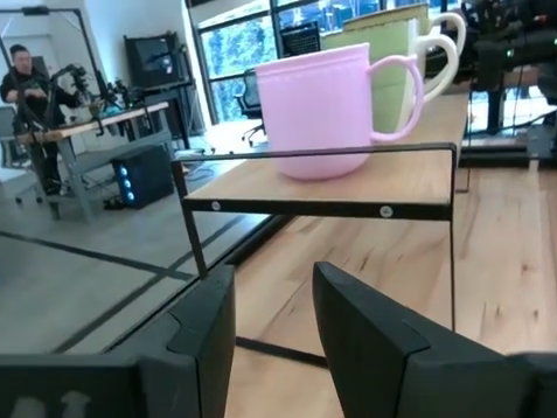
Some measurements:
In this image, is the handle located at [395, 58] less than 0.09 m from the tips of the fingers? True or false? False.
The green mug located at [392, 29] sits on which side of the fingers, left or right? right
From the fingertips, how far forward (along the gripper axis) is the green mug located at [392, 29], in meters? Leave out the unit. 0.252
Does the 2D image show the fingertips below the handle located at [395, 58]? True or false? True.
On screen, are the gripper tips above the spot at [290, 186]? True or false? False.
